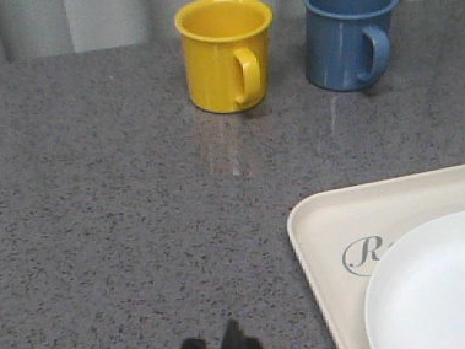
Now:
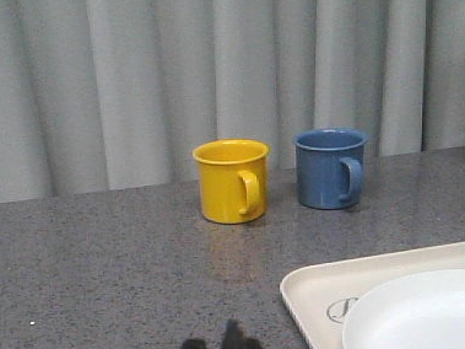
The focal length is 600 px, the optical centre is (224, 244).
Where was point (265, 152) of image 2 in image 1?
[267, 21]
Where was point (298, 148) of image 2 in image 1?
[309, 11]
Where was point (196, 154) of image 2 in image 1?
[180, 22]
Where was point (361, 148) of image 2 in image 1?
[389, 13]
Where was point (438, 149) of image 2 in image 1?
out of view
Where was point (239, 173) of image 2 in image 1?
[235, 53]
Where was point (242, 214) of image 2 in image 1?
[238, 103]
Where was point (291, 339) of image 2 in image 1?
[300, 299]
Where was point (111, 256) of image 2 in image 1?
[82, 162]
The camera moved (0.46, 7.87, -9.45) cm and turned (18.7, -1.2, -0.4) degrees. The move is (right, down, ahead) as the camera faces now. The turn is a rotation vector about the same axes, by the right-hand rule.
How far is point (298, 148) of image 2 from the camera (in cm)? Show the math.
Match in image 1: (309, 11)
Lens distortion: small
Corrected for the turn = (309, 11) rotated by (-18.7, 1.2, 0.4) degrees = (317, 218)
Shift in y = 218 - 148 = 70 px
Pixels from centre = 218 - 244 = -26 px
Depth = (focal length × move down - pixels from centre × move ahead) / shift = (600 × 7.87 - (-26) × (-9.45)) / 70 = (4722 - 245.7) / 70 = 4476.3 / 70 = 63.9 cm
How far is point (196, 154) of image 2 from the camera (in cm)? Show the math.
Match in image 1: (180, 22)
Lens distortion: small
Corrected for the turn = (180, 22) rotated by (-18.7, 1.2, 0.4) degrees = (196, 227)
Shift in y = 227 - 154 = 73 px
Pixels from centre = 227 - 244 = -17 px
Depth = (focal length × move down - pixels from centre × move ahead) / shift = (600 × 7.87 - (-17) × (-9.45)) / 73 = (4722 - 160.65) / 73 = 4561.35 / 73 = 62.5 cm
